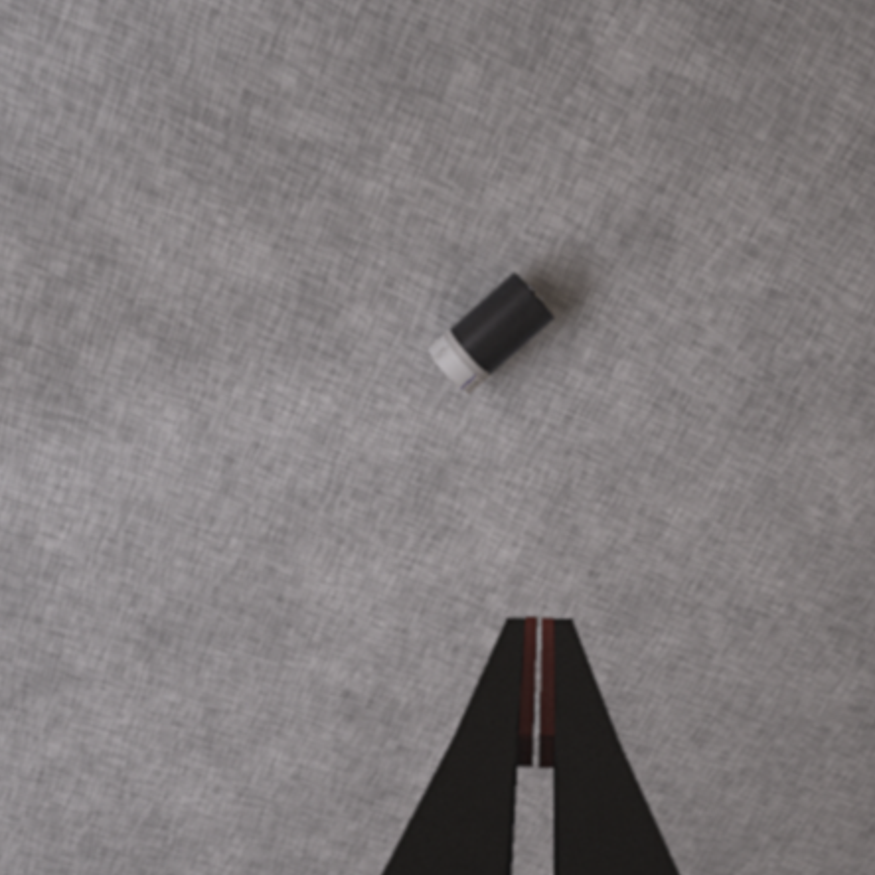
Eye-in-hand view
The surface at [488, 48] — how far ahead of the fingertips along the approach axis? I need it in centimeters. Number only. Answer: 30.8
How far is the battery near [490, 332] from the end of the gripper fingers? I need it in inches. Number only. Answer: 10.9
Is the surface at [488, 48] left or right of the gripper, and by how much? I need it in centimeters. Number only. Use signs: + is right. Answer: -3.0
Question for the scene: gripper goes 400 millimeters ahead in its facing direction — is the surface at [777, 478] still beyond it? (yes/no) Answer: no
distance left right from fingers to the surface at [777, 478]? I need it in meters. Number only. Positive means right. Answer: +0.139
